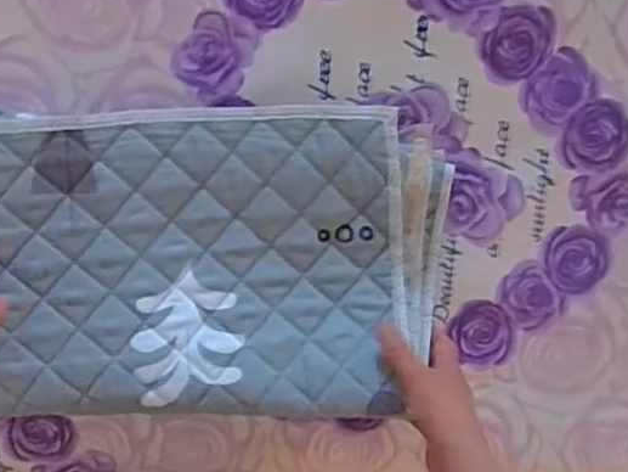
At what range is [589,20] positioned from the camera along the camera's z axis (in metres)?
0.62

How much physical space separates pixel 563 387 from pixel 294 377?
28.6 cm

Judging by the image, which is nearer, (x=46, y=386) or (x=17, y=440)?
(x=46, y=386)

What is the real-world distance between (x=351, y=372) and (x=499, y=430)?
20.4 centimetres

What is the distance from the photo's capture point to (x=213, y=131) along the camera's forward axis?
59.6 cm

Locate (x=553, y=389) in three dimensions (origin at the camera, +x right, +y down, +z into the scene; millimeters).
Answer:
(238, 152, 711)

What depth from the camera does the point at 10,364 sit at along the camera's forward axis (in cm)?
60.4

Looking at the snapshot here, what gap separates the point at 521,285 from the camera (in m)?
0.68

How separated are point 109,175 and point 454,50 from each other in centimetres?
31.2

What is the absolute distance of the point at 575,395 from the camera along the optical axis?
70.6cm

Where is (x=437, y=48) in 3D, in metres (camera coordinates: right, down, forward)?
(0.108, -0.164, 0.626)

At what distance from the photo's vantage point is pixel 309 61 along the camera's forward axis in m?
0.63

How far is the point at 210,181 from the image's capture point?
0.60 meters

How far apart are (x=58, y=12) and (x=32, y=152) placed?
128mm

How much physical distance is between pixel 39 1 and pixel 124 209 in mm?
194

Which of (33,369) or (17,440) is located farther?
(17,440)

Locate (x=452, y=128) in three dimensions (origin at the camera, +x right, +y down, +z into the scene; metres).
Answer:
(0.126, -0.098, 0.652)

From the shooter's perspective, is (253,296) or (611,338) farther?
(611,338)

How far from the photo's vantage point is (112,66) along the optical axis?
0.62m

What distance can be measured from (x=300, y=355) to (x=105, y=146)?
235mm

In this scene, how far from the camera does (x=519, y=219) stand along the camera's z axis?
67.1cm
